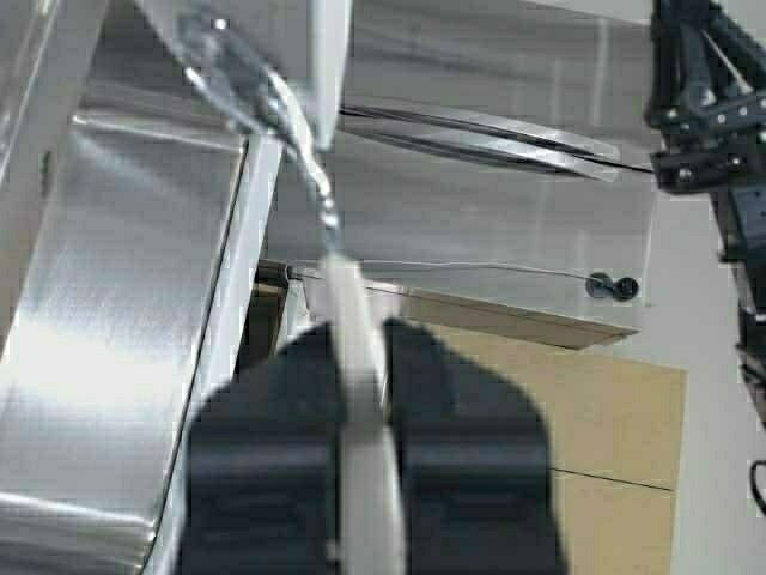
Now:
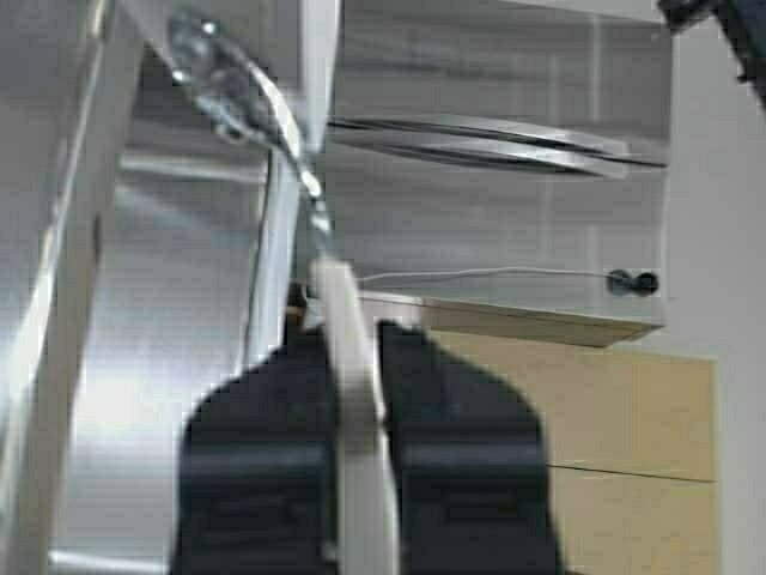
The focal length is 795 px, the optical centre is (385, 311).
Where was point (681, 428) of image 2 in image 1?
[651, 436]
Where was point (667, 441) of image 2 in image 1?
[636, 448]
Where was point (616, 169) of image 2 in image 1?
[607, 172]
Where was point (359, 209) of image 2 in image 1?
[349, 193]
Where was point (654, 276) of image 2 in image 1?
[633, 281]
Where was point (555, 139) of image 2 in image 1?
[549, 140]
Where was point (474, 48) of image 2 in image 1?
[476, 43]
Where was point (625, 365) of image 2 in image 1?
[601, 370]
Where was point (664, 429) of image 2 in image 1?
[635, 436]
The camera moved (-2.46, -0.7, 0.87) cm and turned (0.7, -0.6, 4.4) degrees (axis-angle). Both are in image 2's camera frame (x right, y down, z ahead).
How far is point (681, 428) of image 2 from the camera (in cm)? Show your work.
Same point in image 1: (651, 436)
Lens distortion: small
With the camera's turn undone = (651, 436) rotated by (-0.7, 0.6, -4.4) degrees = (670, 425)
Shift in x = 670 - 681 = -11 px
Pixels from centre = 670 - 385 = 285 px
Depth = (focal length · move right - pixels from centre · move ahead) / shift = (795 · (-2.46) - 285 · 0.87) / (-11) = (-1955.7 - 247.95) / (-11) = -2203.65 / (-11) = 200.3 cm
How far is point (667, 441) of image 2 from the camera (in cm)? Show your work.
Same point in image 1: (636, 448)
Lens distortion: small
With the camera's turn undone = (636, 448) rotated by (-0.7, 0.6, -4.4) degrees = (656, 438)
Shift in x = 656 - 667 = -11 px
Pixels from centre = 656 - 385 = 271 px
Depth = (focal length · move right - pixels from centre · move ahead) / shift = (795 · (-2.46) - 271 · 0.87) / (-11) = (-1955.7 - 235.77) / (-11) = -2191.47 / (-11) = 199.2 cm
